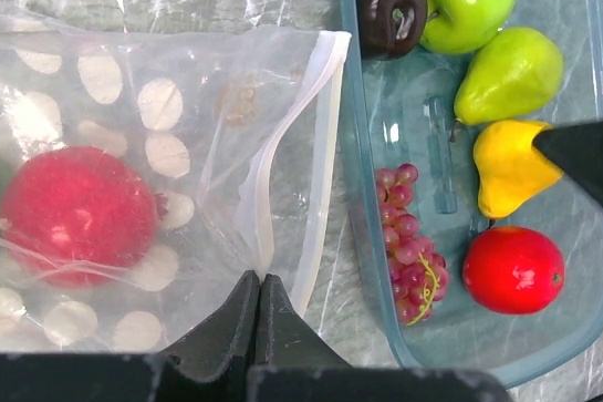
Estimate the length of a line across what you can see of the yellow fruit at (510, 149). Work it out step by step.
True size: about 7.4 cm
Opposite edges: (504, 121), (523, 203)
Apparent size = sqrt((523 - 504)^2 + (203 - 121)^2) = 84 px
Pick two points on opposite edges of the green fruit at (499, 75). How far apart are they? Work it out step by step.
True size: about 6.9 cm
Opposite edges: (477, 53), (535, 110)
Apparent size = sqrt((535 - 477)^2 + (110 - 53)^2) = 81 px
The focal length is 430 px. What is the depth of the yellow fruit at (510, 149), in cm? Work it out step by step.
Distance from the camera = focal length * true size / apparent size = 430 * 7.4 / 84 = 37.9 cm
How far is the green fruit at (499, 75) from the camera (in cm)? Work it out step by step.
Distance from the camera = focal length * true size / apparent size = 430 * 6.9 / 81 = 36.6 cm
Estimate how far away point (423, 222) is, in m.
0.388
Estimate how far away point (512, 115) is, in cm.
37.0
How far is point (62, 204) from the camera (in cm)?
23.4
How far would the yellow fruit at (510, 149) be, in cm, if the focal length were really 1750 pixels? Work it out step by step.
Distance from the camera = focal length * true size / apparent size = 1750 * 7.4 / 84 = 154.2 cm
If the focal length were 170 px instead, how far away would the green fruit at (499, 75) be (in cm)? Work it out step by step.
Distance from the camera = focal length * true size / apparent size = 170 * 6.9 / 81 = 14.5 cm
